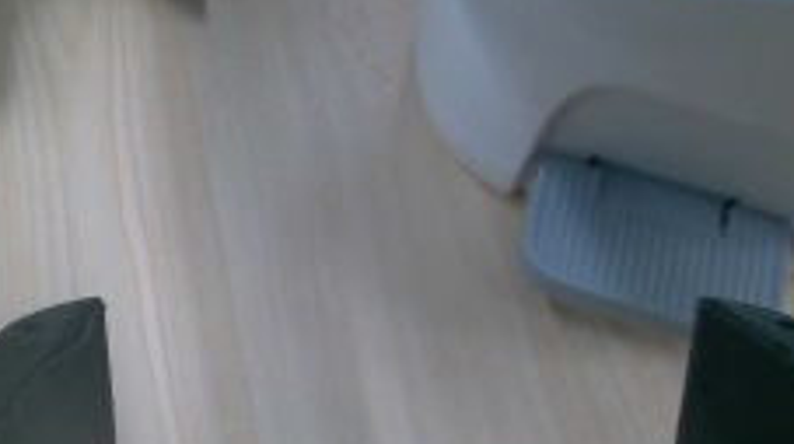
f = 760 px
Input: Longest side of the grey foot pedal near (641, 246) — how long? Reply in plain English.
Output: The overall length of the grey foot pedal near (641, 246) works out to 6.7 centimeters.
